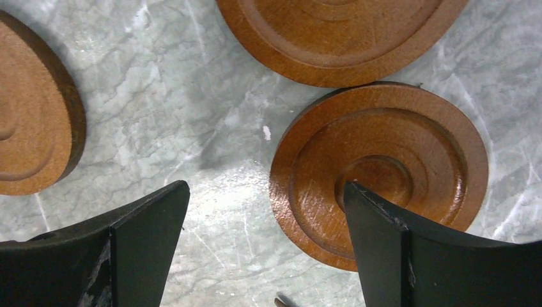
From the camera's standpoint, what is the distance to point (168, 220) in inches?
4.89

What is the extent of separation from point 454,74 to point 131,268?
15.7 cm

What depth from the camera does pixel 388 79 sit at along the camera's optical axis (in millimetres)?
133

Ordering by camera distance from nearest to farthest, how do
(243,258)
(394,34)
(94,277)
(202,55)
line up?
(94,277)
(394,34)
(202,55)
(243,258)

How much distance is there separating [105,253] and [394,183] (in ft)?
0.421

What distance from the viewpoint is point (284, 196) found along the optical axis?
150mm

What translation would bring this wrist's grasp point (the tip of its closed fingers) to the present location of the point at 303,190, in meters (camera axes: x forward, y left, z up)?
(0.002, -0.021, -0.002)

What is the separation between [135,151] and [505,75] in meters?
0.196

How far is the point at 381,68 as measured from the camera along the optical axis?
0.122 metres

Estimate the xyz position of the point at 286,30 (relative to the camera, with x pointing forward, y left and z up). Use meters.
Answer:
(0.123, -0.005, 0.054)

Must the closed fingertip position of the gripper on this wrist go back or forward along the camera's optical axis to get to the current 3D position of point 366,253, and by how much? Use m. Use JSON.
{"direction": "back", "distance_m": 0.039}

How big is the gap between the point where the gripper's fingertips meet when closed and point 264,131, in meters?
0.030

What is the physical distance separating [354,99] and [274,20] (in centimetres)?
5.0

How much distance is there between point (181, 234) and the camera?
18.2 centimetres

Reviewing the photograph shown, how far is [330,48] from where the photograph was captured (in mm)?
123

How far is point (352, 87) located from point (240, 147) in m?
0.067

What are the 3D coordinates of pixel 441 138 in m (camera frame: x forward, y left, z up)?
(0.131, -0.079, 0.007)

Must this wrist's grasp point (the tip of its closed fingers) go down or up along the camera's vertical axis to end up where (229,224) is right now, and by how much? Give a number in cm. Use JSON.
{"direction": "down", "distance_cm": 2.7}

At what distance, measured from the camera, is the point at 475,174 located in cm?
13.2

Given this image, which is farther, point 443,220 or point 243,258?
point 243,258

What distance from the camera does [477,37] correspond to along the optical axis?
122 mm

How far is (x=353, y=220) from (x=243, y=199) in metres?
0.068

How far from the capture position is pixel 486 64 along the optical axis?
0.126 m

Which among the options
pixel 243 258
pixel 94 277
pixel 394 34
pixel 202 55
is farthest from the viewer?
pixel 243 258

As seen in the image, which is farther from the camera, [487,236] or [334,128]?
[487,236]

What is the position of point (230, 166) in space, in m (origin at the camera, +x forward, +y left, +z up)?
(0.160, 0.026, -0.008)

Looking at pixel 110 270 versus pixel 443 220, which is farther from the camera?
pixel 443 220
